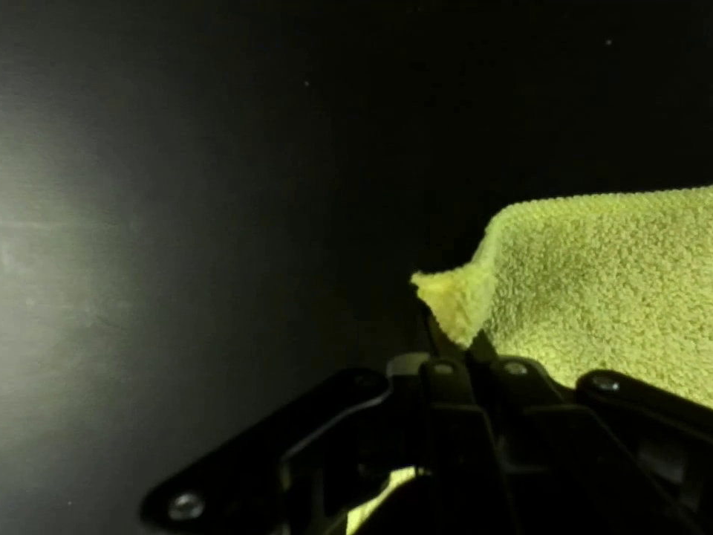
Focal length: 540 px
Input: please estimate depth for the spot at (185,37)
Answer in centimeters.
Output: Somewhere near 15.2 centimeters.
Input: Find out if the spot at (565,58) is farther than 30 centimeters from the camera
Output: No.
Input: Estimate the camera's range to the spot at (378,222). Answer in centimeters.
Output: Estimated at 17.3 centimeters.
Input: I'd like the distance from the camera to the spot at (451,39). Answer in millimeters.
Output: 156 millimeters or so.
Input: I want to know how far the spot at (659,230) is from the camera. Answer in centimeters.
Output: 16.5 centimeters.
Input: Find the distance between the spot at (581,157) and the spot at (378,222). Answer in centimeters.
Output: It comes to 6.6 centimeters.
